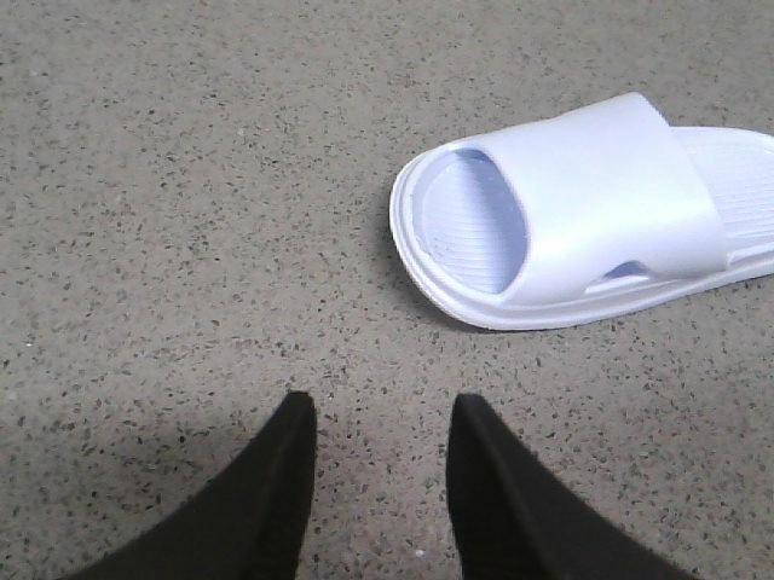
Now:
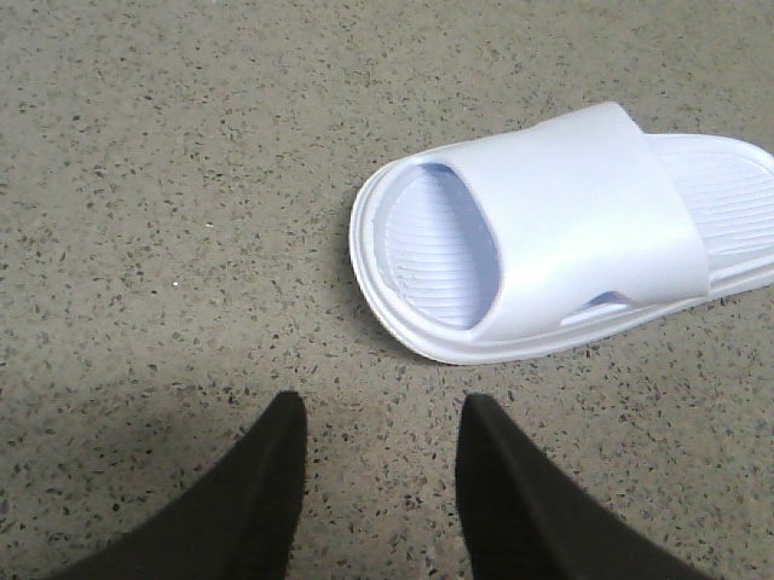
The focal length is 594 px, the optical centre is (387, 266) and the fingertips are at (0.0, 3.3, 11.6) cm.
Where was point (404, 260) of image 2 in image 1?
[439, 233]
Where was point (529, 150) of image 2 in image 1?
[557, 135]
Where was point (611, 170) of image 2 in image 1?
[633, 151]
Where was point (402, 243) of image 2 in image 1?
[438, 219]
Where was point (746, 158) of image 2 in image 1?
[770, 150]
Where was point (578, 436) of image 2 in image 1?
[603, 401]
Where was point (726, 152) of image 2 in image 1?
[750, 145]
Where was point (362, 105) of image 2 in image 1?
[402, 103]
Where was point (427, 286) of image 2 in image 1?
[460, 257]
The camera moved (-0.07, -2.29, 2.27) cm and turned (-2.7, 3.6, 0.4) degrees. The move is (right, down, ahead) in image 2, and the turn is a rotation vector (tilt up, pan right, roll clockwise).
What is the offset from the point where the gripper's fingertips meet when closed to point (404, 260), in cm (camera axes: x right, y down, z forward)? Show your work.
Same point in image 1: (439, 233)
Lens distortion: small
Corrected for the turn = (439, 233) rotated by (2.7, -3.6, -0.4) degrees = (401, 205)
Disparity in y = 205 − 260 = -55 px
Pixels from centre = 205 − 266 = -61 px
Depth = (focal length × move down − pixels from centre × move ahead) ÷ disparity = (594 × (-2.29) − (-61) × 2.27) ÷ (-55) = (-1360.26 − (-138.47)) ÷ (-55) = -1221.79 ÷ (-55) = 22.2 cm
Right of the camera = (x − centre x) × depth ÷ focal length = (404 − 387) × 22.2 ÷ 594 = 0.6 cm
Down from the camera = (y − centre y) × depth ÷ focal length = (260 − 266) × 22.2 ÷ 594 = -0.2 cm
Offset = (right, down, depth) − fingertips = (0.6, -0.2, 22.2) − (0.0, 3.3, 11.6) = (0.6, -3.5, 10.6) cm
Is that point where the fingertips would close? no
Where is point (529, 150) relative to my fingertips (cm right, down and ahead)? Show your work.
Same point in image 1: (557, 135)
Lens distortion: small
Corrected for the turn = (557, 135) rotated by (2.7, -3.6, -0.4) degrees = (518, 107)
Disparity in y = 107 − 150 = -43 px
Pixels from centre = 107 − 266 = -159 px
Depth = (focal length × move down − pixels from centre × move ahead) ÷ disparity = (594 × (-2.29) − (-159) × 2.27) ÷ (-43) = (-1360.26 − (-360.93)) ÷ (-43) = -999.33 ÷ (-43) = 23.2 cm
Right of the camera = (x − centre x) × depth ÷ focal length = (529 − 387) × 23.2 ÷ 594 = 5.5 cm
Down from the camera = (y − centre y) × depth ÷ focal length = (150 − 266) × 23.2 ÷ 594 = -4.5 cm
Offset = (right, down, depth) − fingertips = (5.5, -4.5, 23.2) − (0.0, 3.3, 11.6) = (5.5, -7.8, 11.6) cm
Is that point where the fingertips would close? no
